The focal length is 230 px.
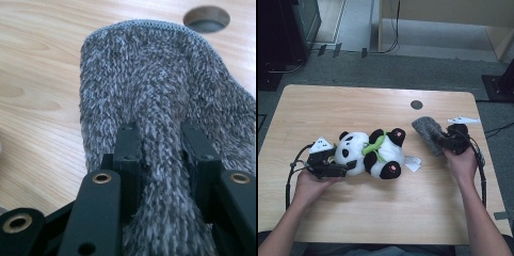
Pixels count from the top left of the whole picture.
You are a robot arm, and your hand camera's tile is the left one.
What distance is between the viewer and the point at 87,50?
0.17 meters

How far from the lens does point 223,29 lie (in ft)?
0.78

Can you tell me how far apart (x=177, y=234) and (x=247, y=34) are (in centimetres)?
22.6

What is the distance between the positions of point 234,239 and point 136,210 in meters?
0.03

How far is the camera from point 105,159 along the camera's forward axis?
0.300ft

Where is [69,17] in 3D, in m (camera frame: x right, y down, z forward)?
(-0.073, -0.140, 0.295)

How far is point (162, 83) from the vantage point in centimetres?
12.2

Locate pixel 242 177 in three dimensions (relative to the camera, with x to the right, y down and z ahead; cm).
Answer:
(3.8, 1.6, 7.4)

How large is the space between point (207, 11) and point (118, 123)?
0.21m

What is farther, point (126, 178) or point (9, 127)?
point (9, 127)

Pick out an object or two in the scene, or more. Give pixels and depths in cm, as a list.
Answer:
- grey sock (163, 100): 11.0 cm

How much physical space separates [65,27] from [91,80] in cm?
17.1

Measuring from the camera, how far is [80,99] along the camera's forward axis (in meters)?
0.15

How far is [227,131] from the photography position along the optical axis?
0.15 metres

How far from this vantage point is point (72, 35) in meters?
0.27

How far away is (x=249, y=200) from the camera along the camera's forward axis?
62 millimetres

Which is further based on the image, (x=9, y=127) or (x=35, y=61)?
(x=35, y=61)
